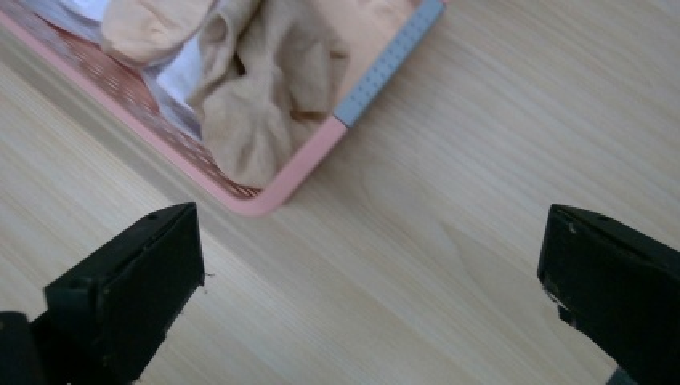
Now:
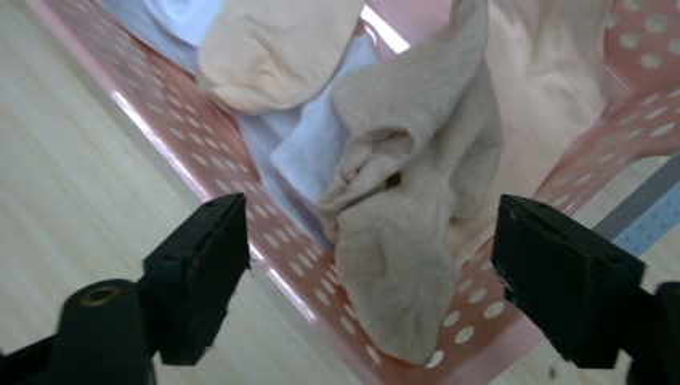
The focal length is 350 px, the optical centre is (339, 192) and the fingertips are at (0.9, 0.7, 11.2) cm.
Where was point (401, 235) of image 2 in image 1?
[243, 102]
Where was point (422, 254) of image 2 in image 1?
[257, 109]
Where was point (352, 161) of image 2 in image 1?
[205, 60]
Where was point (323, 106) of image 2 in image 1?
[195, 42]
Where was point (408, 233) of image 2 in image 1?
[248, 99]
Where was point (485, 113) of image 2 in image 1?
[293, 8]
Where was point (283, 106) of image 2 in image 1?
[164, 46]
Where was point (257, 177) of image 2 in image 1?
[156, 108]
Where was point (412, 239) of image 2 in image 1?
[251, 102]
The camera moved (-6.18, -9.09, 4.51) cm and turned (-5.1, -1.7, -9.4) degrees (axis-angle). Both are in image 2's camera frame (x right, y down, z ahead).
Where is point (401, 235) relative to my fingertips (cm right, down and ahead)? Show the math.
Match in image 1: (243, 102)
Lens distortion: small
Corrected for the turn = (243, 102) rotated by (5.1, 1.7, 9.4) degrees = (270, 55)
Disparity in y = 55 - 235 = -180 px
Pixels from centre = 55 - 192 = -137 px
Depth = (focal length * move down - pixels from centre * move ahead) / disparity = (350 * (-9.09) - (-137) * 4.51) / (-180) = (-3181.5 - (-617.87)) / (-180) = -2563.63 / (-180) = 14.2 cm
Right of the camera = (x - centre x) * depth / focal length = (401 - 339) * 14.2 / 350 = 2.5 cm
Down from the camera = (y - centre y) * depth / focal length = (235 - 192) * 14.2 / 350 = 1.7 cm
From the fingertips = (right, down, depth) - fingertips = (2.5, 1.7, 14.2) - (0.9, 0.7, 11.2) = (1.6, 1.0, 3.0) cm
Would closing now pinch that exact spot? no
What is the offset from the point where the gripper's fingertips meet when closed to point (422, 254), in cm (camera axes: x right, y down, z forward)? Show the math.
Match in image 1: (257, 109)
Lens distortion: small
Corrected for the turn = (257, 109) rotated by (5.1, 1.7, 9.4) degrees = (283, 64)
Disparity in y = 64 - 254 = -190 px
Pixels from centre = 64 - 192 = -128 px
Depth = (focal length * move down - pixels from centre * move ahead) / disparity = (350 * (-9.09) - (-128) * 4.51) / (-190) = (-3181.5 - (-577.28)) / (-190) = -2604.22 / (-190) = 13.7 cm
Right of the camera = (x - centre x) * depth / focal length = (422 - 339) * 13.7 / 350 = 3.2 cm
Down from the camera = (y - centre y) * depth / focal length = (254 - 192) * 13.7 / 350 = 2.4 cm
From the fingertips = (right, down, depth) - fingertips = (3.2, 2.4, 13.7) - (0.9, 0.7, 11.2) = (2.3, 1.7, 2.5) cm
Would closing now pinch that exact spot? no
